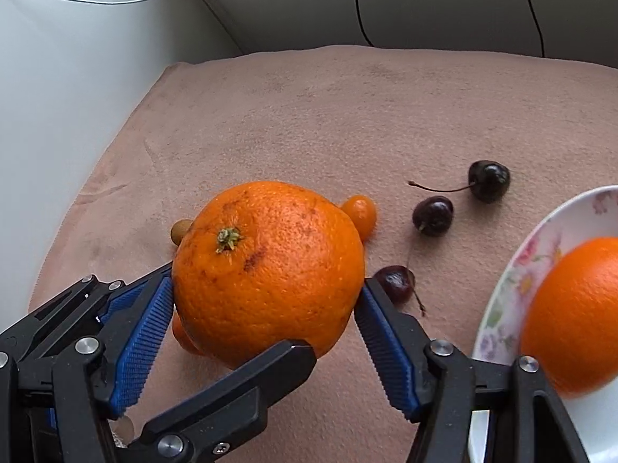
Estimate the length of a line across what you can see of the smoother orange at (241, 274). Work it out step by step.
Actual span ~ 6.6 cm
Edge pixels: (173, 284), (363, 258)
Apparent span = sqrt((363 - 173)**2 + (284 - 258)**2) = 192 px
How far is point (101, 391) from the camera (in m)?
0.061
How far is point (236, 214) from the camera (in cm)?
10.8
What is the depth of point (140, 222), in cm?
31.3
